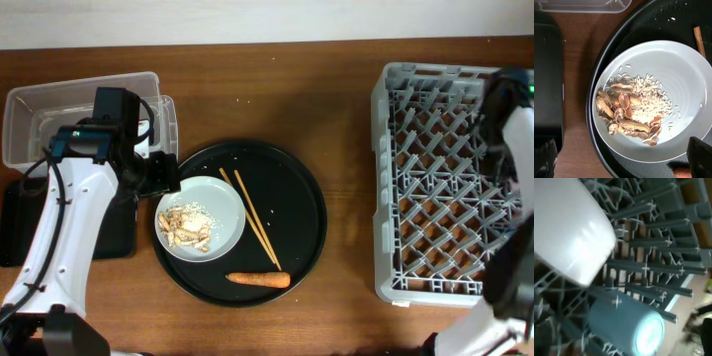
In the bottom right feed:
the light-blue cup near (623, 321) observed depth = 0.184 m
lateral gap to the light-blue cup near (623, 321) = Left by 0.002 m
